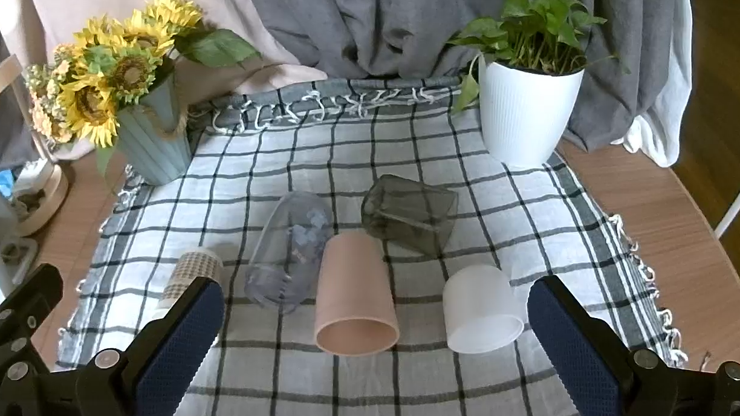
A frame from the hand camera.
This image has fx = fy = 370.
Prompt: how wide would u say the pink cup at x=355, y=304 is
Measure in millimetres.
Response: 66

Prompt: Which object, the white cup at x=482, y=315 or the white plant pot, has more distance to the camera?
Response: white plant pot

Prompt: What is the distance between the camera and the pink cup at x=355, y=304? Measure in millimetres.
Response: 290

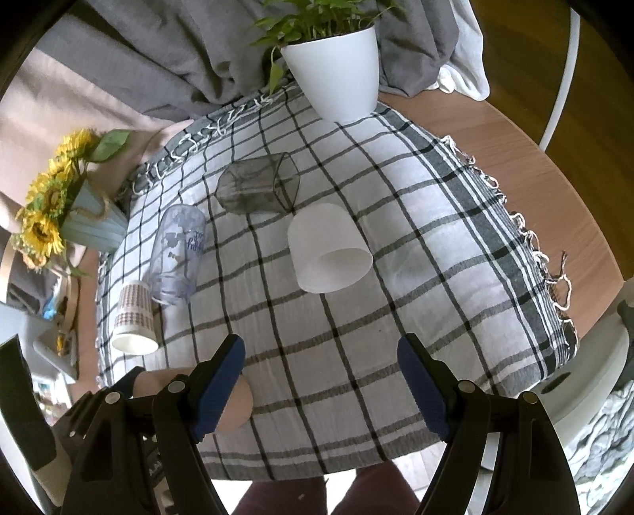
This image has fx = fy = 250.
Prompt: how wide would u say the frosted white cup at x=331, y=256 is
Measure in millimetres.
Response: 62

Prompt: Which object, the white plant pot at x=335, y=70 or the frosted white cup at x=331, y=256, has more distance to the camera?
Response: white plant pot

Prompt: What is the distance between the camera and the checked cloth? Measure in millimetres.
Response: 215

